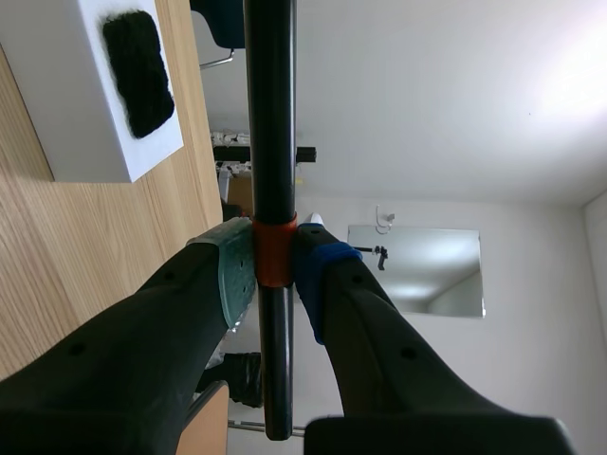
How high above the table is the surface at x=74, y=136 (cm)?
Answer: 4
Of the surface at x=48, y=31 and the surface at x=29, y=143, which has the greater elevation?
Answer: surface at x=48, y=31
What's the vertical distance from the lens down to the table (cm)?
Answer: 28
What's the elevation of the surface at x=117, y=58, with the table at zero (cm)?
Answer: 8
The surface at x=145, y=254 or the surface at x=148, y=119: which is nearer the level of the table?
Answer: surface at x=145, y=254
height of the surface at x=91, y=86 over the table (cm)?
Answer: 7
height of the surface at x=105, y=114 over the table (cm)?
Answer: 7
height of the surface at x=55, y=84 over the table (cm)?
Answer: 4
